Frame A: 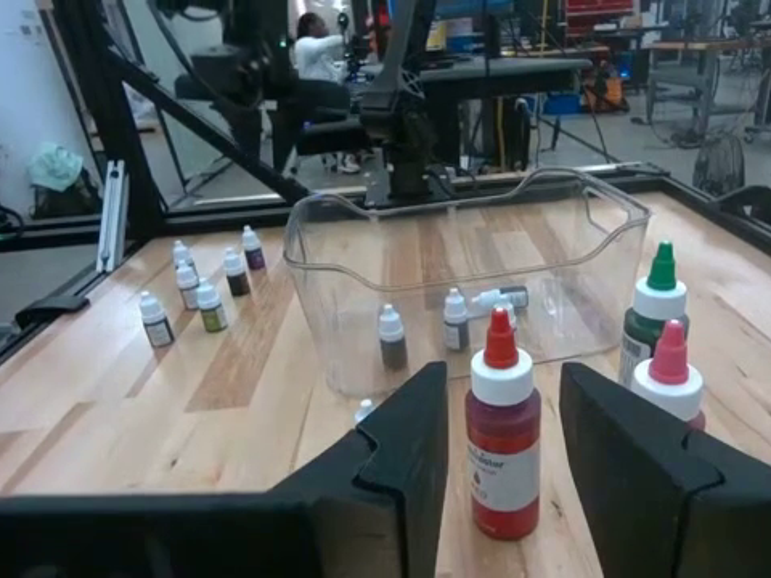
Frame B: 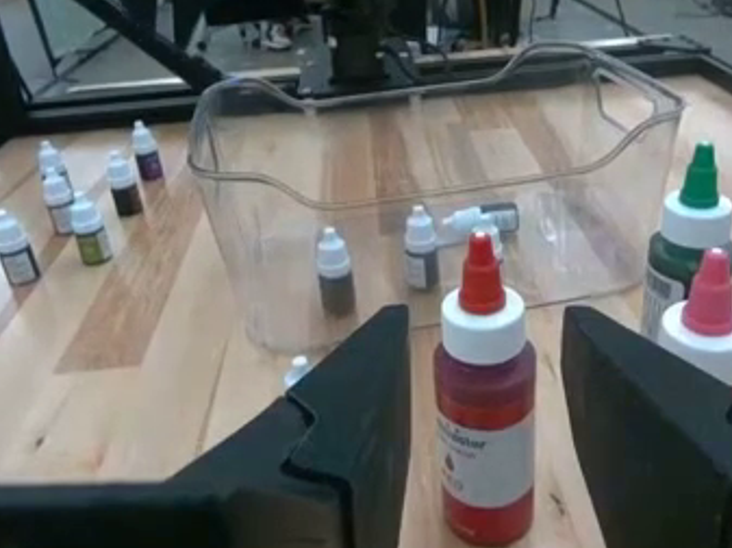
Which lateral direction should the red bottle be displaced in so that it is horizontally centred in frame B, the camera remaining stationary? left
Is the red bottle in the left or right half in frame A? right
